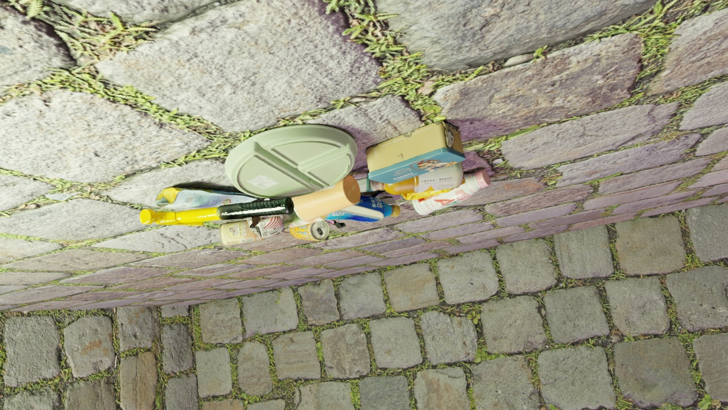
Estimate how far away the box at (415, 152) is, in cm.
94.8
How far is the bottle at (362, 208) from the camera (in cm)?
127.5
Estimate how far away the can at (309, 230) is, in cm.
139.6
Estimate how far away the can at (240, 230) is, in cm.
137.5
